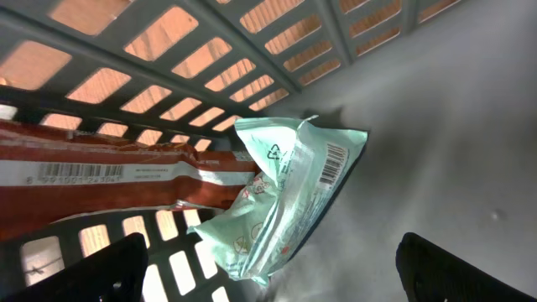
Prompt: is the gripper right of the teal packet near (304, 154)
Response: no

Prompt: What up/down adjustment of the end effector, in its own frame, centers it on the teal packet?
Response: up: 0.4 cm

Prompt: Would a 3.2 cm advance of the TCP along its approach vector fall short of the teal packet?
Response: yes

